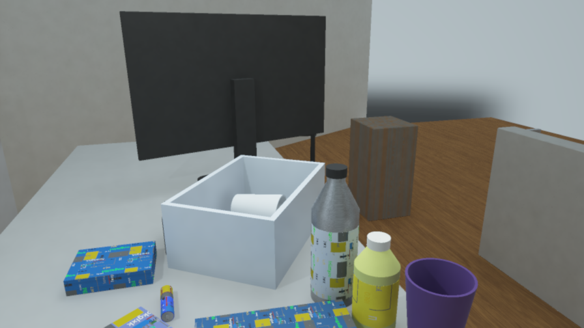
What's the distance from my viewpoint to the bottle at (375, 284)?
A: 1.1 m
B: 0.5 m
C: 0.2 m

B

Which one is more distant from the lens: the battery at (167, 303) or the spot at (408, 185)?
A: the spot at (408, 185)
B: the battery at (167, 303)

A

How far from the battery at (167, 303) is the bottle at (375, 284)?
A: 0.3 m
B: 0.6 m

A

What's the z-distance of the spot at (363, 239) from the camera?
A: 9.7 m
B: 2.5 m
C: 4.9 m

B

Between the spot at (363, 239) and the spot at (440, 240), what's the distance?
A: 0.2 m
B: 0.3 m
C: 0.5 m

C

